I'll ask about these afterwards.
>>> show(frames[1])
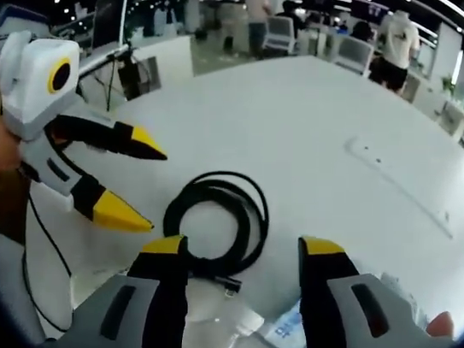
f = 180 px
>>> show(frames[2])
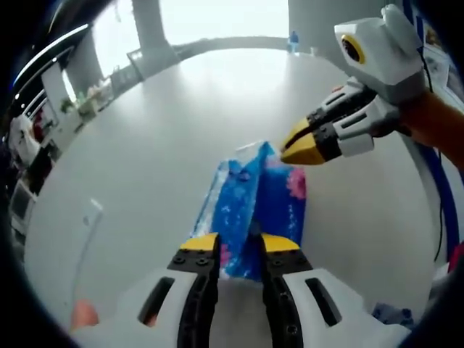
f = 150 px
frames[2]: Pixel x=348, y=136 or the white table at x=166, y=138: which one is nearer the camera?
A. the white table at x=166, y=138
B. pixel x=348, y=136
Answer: B.
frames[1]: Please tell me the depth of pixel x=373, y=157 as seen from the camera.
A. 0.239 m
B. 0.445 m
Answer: A.
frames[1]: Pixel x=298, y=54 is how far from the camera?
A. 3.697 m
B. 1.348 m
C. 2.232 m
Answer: C.
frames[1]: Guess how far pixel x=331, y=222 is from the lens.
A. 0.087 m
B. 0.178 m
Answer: B.
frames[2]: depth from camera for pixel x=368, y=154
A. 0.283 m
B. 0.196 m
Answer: B.
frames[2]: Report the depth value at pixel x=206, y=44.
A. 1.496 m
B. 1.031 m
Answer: A.
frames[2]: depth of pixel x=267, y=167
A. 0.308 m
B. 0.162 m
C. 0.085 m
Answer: B.
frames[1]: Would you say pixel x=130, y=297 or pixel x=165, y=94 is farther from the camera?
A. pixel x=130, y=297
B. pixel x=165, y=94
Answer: B.
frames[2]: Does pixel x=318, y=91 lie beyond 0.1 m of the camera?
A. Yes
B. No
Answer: A.
